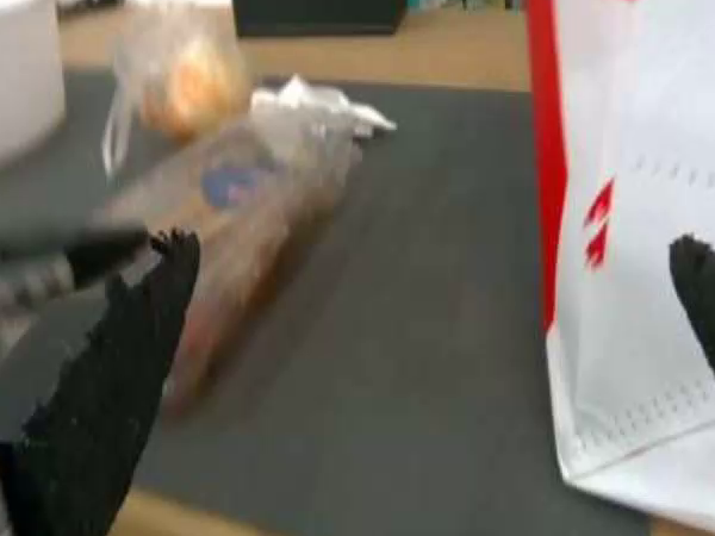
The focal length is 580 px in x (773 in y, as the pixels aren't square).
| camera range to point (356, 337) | 0.288 metres. |
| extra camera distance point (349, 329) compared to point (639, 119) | 0.128 metres. |
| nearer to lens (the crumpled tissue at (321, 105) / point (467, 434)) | Point (467, 434). |
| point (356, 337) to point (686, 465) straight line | 0.152 metres. |
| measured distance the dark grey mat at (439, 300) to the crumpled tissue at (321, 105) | 0.191 metres. |
